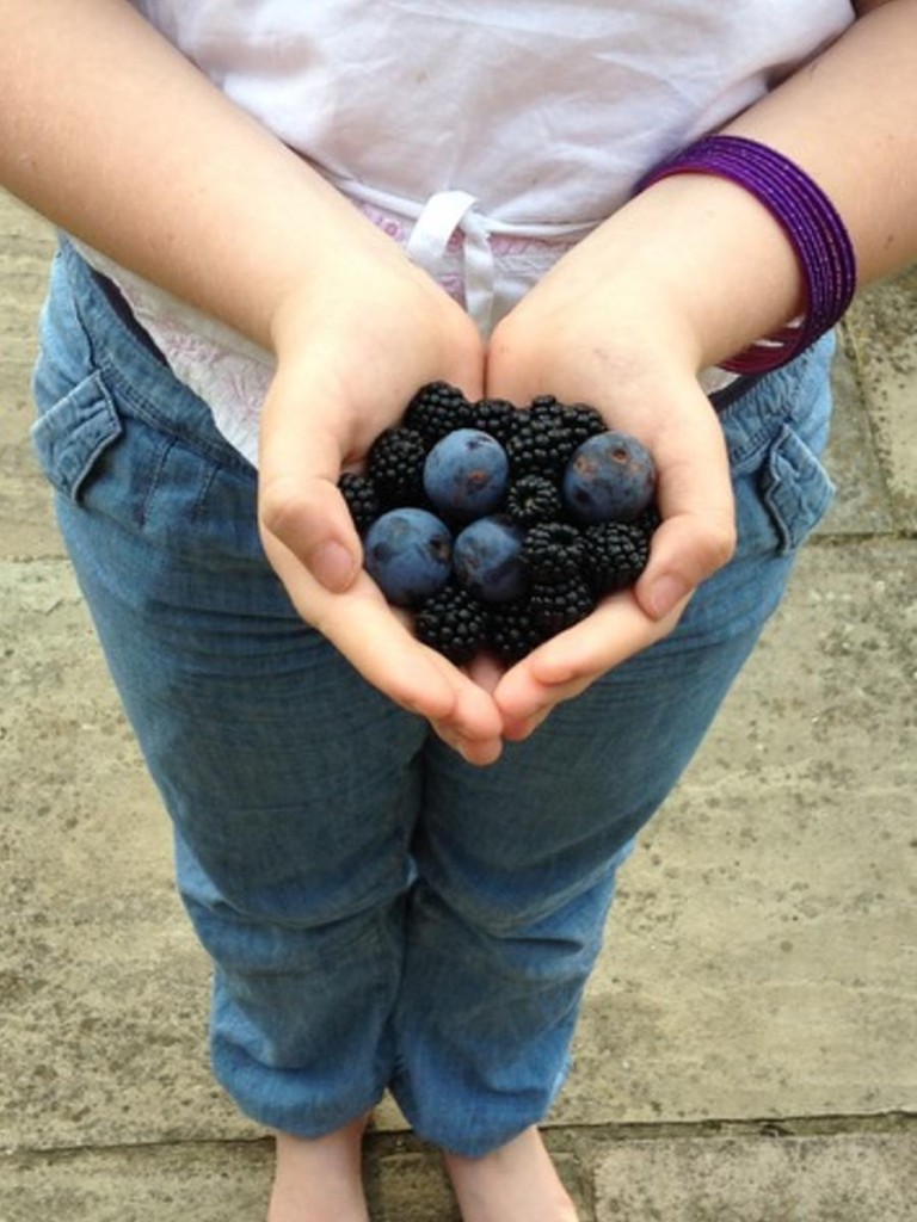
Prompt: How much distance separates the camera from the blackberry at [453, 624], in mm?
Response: 759 millimetres

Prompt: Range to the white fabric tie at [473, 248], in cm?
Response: 79.9 centimetres

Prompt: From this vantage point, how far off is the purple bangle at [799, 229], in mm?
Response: 788 millimetres

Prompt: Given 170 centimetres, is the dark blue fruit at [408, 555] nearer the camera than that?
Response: yep

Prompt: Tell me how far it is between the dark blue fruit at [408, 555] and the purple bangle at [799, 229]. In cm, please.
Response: 15.0 centimetres

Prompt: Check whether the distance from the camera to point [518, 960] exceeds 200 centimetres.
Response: nope

